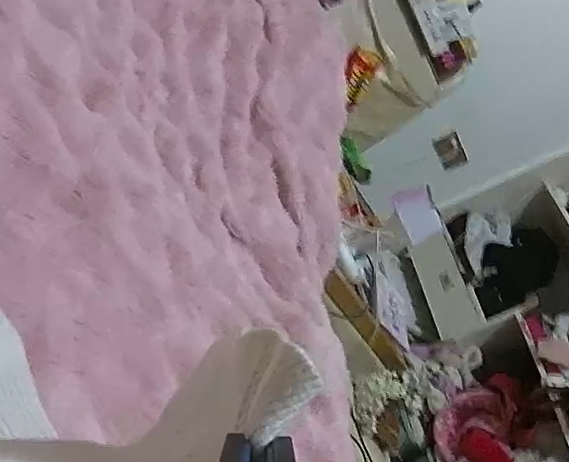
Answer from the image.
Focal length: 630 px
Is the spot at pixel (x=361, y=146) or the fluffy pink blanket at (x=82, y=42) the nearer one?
In the depth comparison of the spot at pixel (x=361, y=146) and the fluffy pink blanket at (x=82, y=42), the closer one is the fluffy pink blanket at (x=82, y=42).

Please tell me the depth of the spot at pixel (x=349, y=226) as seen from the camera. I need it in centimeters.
The camera sees the spot at pixel (x=349, y=226) at a depth of 119.0 cm.

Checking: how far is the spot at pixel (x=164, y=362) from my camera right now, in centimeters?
The z-distance from the camera to the spot at pixel (x=164, y=362) is 45.4 cm.

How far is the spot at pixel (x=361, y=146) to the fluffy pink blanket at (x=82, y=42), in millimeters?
A string stretched from the spot at pixel (x=361, y=146) to the fluffy pink blanket at (x=82, y=42) would measure 1286 mm.

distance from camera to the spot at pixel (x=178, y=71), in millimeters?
The spot at pixel (x=178, y=71) appears at a camera distance of 816 mm.

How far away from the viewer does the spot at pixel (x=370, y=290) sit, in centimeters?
Measured from the camera, the spot at pixel (x=370, y=290) is 124.0 cm away.

